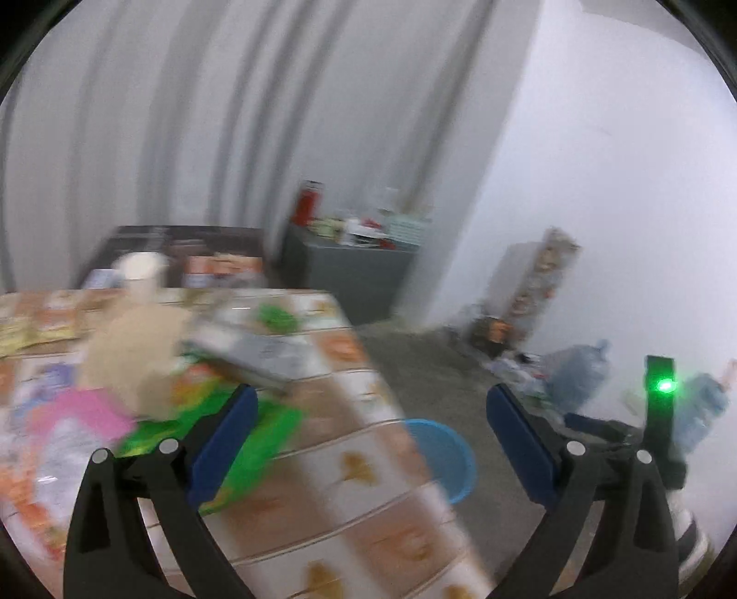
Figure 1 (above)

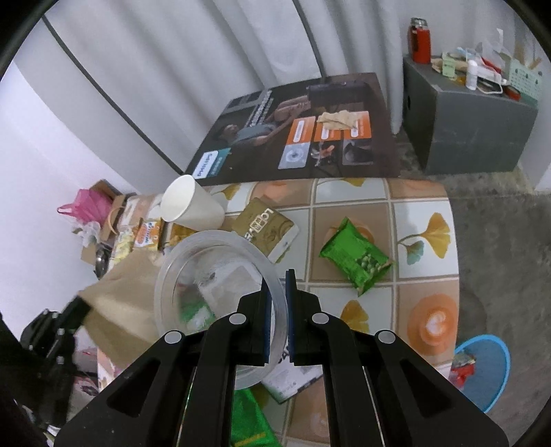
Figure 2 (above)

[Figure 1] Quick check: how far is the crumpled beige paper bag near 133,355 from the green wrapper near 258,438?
0.161 m
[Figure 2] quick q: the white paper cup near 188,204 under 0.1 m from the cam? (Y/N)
N
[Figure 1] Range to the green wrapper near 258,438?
0.211 m
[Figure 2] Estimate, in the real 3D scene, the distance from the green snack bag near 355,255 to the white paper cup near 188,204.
0.213 m
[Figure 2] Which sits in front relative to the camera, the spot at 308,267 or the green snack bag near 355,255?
The green snack bag near 355,255
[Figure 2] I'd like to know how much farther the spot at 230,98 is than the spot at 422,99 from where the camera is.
0.275 m
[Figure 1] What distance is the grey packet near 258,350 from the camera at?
0.335 m
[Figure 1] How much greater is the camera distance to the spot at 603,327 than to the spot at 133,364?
0.935 m
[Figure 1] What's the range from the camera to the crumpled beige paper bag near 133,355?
0.216 m
